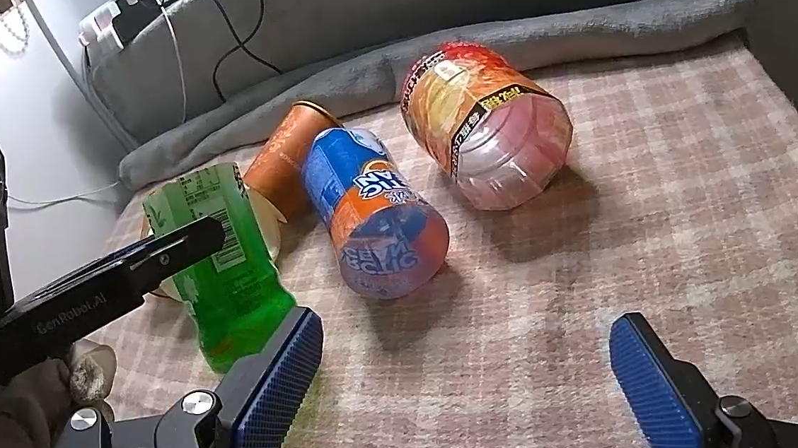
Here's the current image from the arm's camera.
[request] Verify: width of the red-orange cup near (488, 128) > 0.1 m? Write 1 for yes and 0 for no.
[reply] 0
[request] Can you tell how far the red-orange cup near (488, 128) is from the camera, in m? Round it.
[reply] roughly 0.23 m
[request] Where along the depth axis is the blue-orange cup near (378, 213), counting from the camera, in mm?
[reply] roughly 219 mm
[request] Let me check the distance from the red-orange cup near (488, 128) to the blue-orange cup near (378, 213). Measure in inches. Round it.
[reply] roughly 3 in
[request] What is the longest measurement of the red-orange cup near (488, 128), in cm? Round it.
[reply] roughly 12 cm
